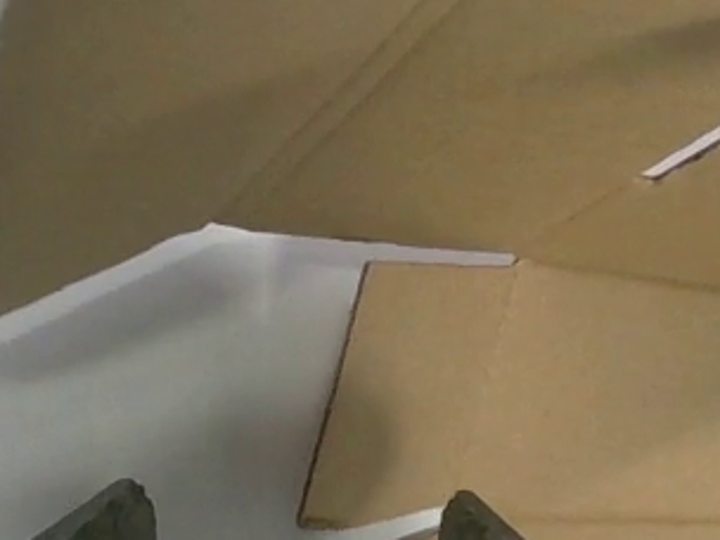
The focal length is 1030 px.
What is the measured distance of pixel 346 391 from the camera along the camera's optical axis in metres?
0.171

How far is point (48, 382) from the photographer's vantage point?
0.472ft

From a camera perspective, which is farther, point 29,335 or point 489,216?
point 489,216

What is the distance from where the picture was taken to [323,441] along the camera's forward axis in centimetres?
16.8

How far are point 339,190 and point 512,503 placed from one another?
0.078 metres

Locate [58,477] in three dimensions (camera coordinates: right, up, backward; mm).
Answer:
(-43, -30, -143)

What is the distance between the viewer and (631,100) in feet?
0.436

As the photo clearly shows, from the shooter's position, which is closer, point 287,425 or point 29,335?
point 29,335

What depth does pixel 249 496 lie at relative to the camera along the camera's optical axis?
0.161m

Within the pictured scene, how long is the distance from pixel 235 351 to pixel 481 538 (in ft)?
0.195

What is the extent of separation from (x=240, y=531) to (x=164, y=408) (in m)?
0.024

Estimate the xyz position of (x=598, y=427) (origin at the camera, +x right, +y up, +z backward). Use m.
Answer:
(0.046, -0.031, -0.197)

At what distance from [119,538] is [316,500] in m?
0.051

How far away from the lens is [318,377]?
0.557ft

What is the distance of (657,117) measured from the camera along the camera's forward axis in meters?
0.138

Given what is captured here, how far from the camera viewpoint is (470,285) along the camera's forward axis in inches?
7.12

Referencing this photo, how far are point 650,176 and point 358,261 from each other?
0.049 m

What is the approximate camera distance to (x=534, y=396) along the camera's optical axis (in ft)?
0.621

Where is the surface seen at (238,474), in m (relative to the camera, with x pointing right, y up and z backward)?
(-0.019, -0.033, -0.160)

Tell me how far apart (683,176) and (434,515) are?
0.071m
